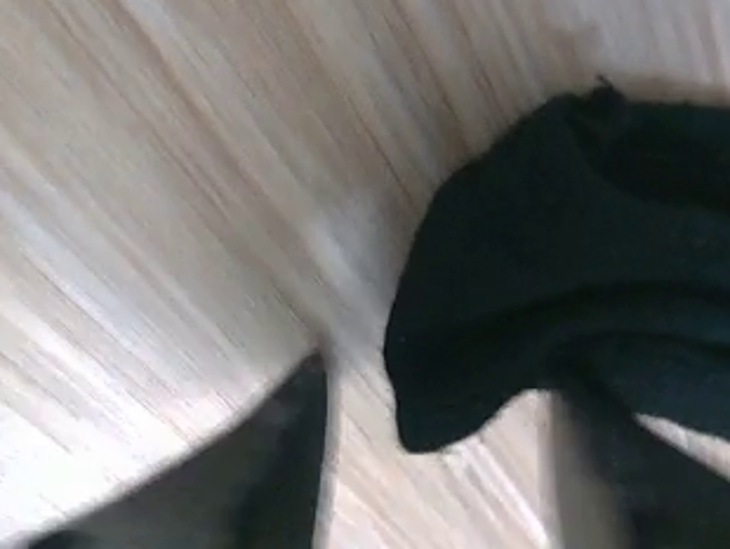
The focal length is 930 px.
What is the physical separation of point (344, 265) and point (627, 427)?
0.049 m

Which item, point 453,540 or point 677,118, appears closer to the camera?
point 677,118

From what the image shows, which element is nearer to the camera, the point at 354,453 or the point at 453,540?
the point at 354,453

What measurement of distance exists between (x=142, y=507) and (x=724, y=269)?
0.089 metres

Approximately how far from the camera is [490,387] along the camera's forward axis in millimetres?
142

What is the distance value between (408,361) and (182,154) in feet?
0.145

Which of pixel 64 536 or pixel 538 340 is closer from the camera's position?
pixel 64 536

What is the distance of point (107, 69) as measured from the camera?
4.50 inches

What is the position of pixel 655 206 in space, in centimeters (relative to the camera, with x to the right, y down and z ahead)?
(4.1, -1.0, 12.5)

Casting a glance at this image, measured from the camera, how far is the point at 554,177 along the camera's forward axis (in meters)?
0.123

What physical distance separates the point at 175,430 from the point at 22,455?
1.03 inches

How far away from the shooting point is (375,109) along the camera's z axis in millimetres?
121

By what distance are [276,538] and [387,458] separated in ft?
0.248

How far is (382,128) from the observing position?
0.402ft

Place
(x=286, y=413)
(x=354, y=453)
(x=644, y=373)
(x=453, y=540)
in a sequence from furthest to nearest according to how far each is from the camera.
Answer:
(x=453, y=540), (x=354, y=453), (x=644, y=373), (x=286, y=413)

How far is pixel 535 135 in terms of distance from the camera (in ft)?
0.396

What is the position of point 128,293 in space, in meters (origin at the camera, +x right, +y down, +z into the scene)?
(-0.034, 0.003, 0.139)

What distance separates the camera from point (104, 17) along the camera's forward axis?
11.0cm

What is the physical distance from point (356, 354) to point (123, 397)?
38 mm

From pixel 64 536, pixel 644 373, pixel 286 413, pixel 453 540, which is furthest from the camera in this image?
pixel 453 540

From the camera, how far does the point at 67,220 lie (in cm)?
12.9

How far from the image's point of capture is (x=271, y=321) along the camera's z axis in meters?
0.145

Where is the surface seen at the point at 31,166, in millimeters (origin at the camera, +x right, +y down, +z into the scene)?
(-42, -14, 123)
